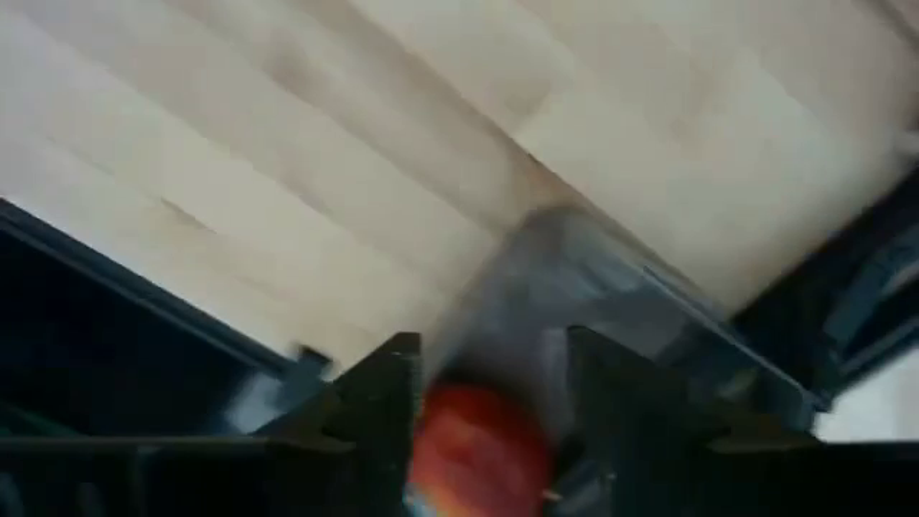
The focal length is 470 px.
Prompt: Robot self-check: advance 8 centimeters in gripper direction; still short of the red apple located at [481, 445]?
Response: yep

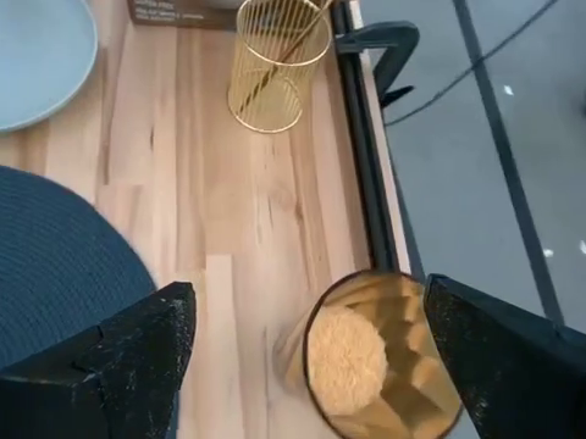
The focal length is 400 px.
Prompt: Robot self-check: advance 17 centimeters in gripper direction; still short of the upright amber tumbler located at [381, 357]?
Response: nope

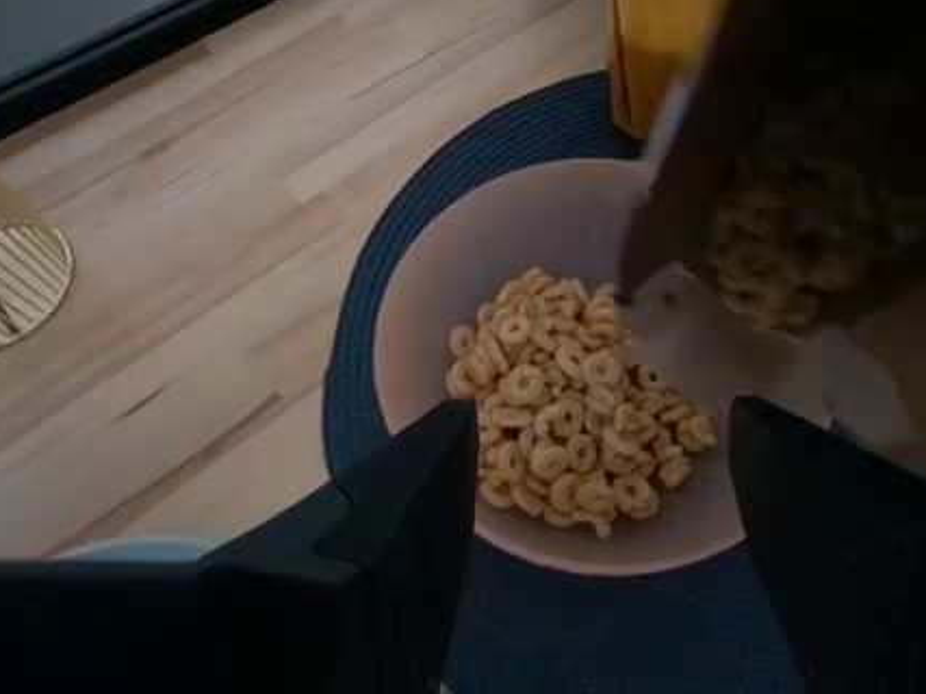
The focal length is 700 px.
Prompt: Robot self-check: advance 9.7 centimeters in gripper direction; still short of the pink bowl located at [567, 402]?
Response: yep

